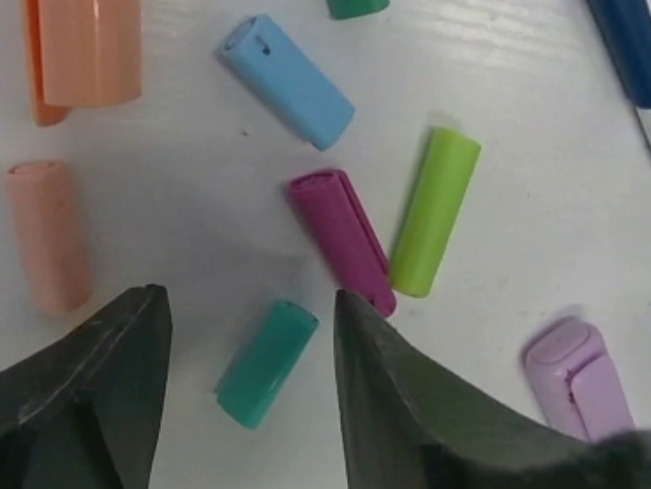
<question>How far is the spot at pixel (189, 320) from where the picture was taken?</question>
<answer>Roughly 16.2 centimetres</answer>
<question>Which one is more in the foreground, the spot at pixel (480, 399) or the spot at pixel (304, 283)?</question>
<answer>The spot at pixel (480, 399)</answer>
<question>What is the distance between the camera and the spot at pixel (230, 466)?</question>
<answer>Roughly 18.0 centimetres</answer>
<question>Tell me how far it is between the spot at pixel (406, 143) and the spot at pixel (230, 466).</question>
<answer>Roughly 9.4 centimetres</answer>
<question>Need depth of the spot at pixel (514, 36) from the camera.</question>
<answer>Roughly 17.3 centimetres</answer>
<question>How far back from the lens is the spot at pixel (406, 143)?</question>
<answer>Roughly 17.0 centimetres</answer>
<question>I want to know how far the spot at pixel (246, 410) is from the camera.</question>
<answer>Roughly 16.8 centimetres</answer>
